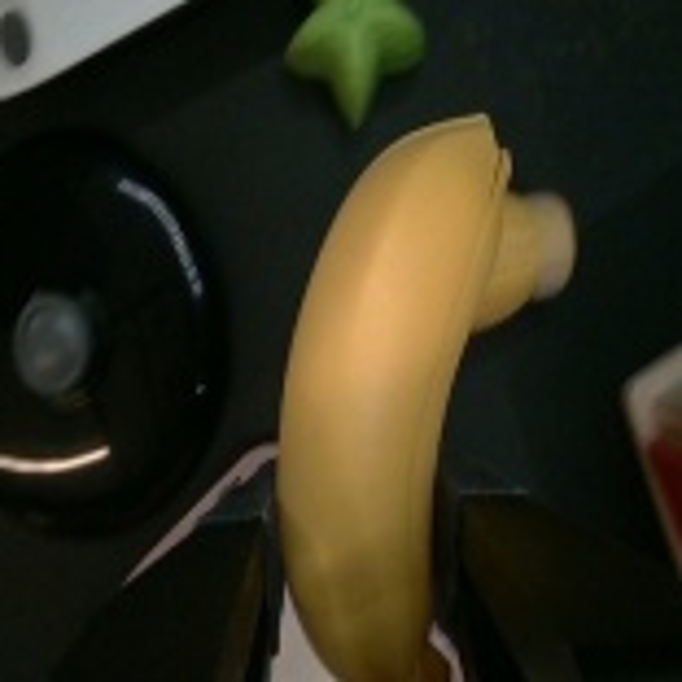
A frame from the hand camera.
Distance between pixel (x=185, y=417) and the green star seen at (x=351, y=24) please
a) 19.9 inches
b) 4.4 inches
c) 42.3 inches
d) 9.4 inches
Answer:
b
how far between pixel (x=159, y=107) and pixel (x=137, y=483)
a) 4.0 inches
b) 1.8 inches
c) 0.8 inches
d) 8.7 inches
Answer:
a
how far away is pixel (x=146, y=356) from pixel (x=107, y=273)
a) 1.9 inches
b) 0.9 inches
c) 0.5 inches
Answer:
b
